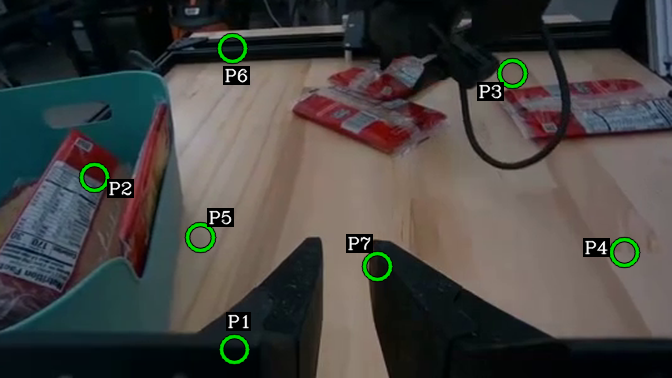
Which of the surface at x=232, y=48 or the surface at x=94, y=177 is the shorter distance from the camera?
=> The surface at x=94, y=177.
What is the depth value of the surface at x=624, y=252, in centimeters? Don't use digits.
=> Thirty-one centimetres.
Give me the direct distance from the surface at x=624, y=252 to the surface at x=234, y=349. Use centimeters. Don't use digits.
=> Thirty-six centimetres.
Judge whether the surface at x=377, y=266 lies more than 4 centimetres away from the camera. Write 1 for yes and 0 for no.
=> 1
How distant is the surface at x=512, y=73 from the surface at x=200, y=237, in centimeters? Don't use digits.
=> Forty-nine centimetres.
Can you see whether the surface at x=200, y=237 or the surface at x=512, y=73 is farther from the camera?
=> The surface at x=512, y=73.
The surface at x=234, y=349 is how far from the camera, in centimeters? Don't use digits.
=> Three centimetres.
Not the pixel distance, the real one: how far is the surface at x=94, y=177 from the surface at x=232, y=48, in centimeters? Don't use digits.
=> Forty-eight centimetres.
